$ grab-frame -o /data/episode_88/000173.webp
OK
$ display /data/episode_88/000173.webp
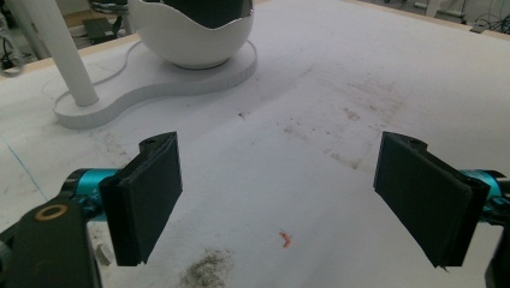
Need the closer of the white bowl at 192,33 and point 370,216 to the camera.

Should be point 370,216.

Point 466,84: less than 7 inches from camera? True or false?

False

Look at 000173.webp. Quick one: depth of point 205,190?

About 7.9 inches.

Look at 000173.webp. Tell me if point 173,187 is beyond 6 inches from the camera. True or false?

False

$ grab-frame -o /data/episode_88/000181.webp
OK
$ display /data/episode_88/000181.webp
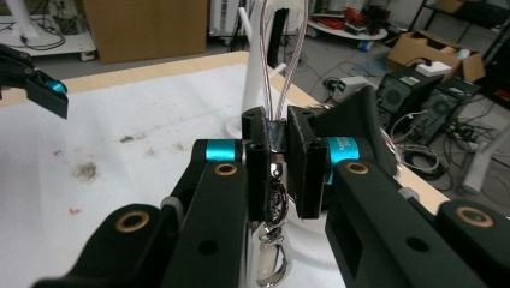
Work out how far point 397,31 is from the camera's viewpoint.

Maybe 107.7 inches.

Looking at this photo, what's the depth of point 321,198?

It's about 3.6 inches away.

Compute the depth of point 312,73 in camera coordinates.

Depth: 81.9 inches.

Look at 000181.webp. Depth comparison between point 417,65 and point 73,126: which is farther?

Point 417,65, by depth.

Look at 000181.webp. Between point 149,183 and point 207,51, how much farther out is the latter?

Approximately 68.1 inches.

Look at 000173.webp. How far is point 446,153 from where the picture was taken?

Roughly 9.5 inches.

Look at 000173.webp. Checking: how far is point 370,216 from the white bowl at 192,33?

Straight line: 8.9 inches.

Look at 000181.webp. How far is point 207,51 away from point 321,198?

Straight line: 83.3 inches.

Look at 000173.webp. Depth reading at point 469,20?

Approximately 89.6 inches.

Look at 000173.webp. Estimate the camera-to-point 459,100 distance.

It's 12.4 inches away.

